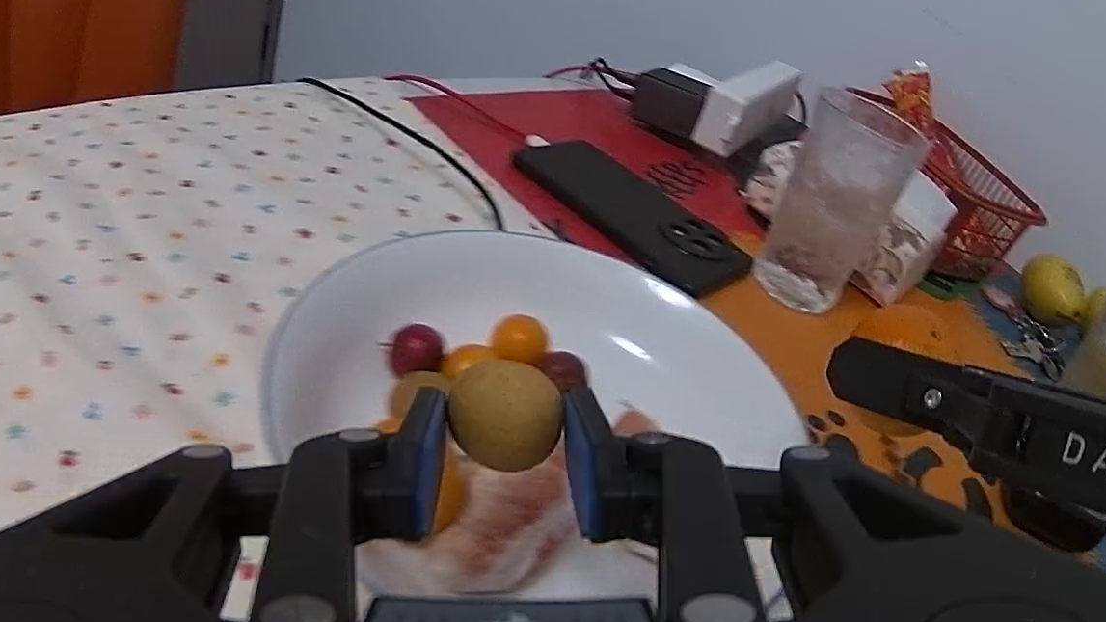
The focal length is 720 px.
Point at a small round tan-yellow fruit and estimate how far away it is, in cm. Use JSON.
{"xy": [504, 407], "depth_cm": 15.1}
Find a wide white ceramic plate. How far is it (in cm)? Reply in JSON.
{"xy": [660, 355], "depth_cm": 32.1}
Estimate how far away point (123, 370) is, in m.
0.252
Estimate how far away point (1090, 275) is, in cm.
55.5
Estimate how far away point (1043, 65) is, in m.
0.562
